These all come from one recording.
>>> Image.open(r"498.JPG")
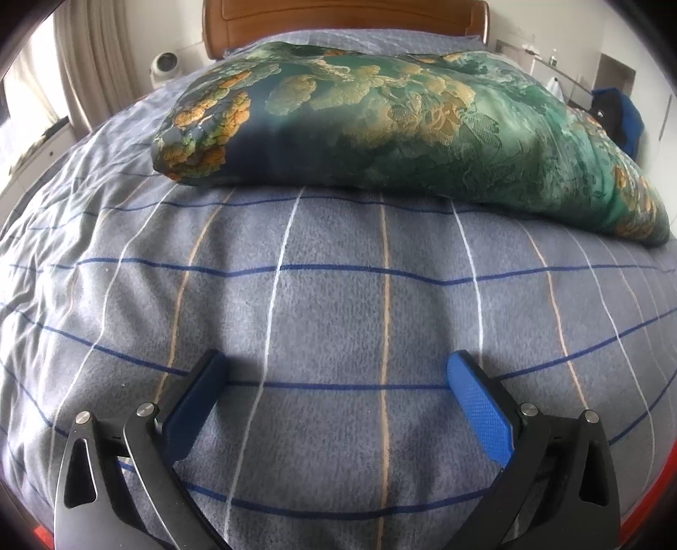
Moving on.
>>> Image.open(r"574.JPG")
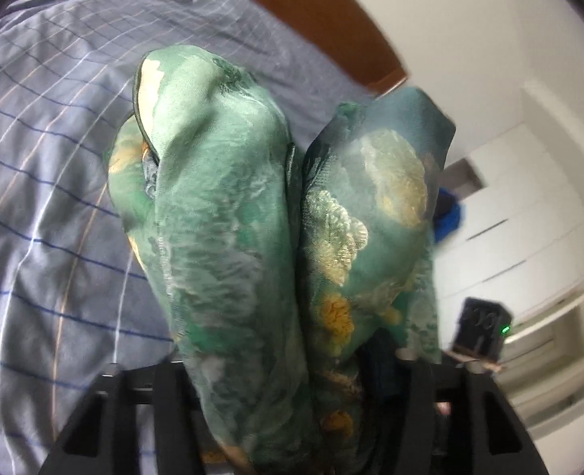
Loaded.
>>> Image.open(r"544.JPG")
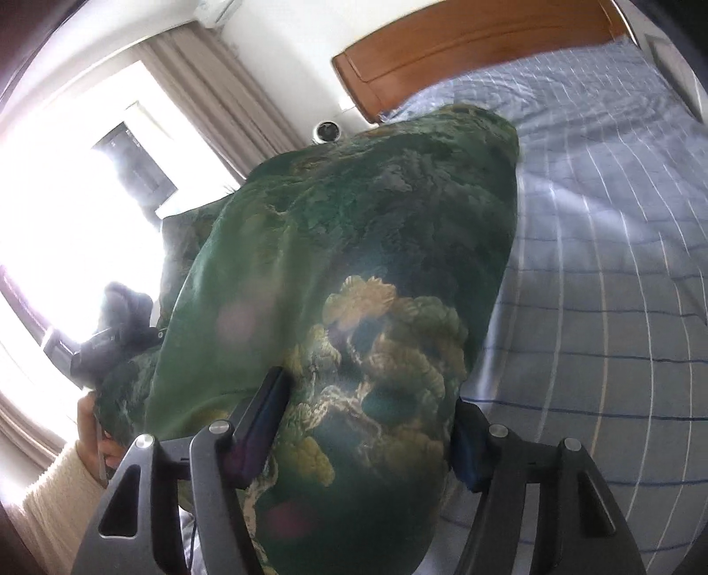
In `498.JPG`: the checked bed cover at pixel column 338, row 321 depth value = 4.0 in
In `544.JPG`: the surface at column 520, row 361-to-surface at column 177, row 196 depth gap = 73.9 in
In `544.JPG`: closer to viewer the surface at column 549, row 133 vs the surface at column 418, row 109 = the surface at column 549, row 133
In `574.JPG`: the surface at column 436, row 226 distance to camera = 70.2 in
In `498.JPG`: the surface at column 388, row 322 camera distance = 4.0 in
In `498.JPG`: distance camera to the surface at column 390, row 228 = 5.0 in
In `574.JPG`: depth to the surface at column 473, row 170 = 83.4 in
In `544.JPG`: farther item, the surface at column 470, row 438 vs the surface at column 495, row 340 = the surface at column 495, row 340
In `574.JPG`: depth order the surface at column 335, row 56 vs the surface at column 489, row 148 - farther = the surface at column 489, row 148
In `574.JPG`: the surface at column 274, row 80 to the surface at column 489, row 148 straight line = 104.1 in
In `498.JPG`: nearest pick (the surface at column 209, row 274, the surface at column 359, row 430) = the surface at column 359, row 430
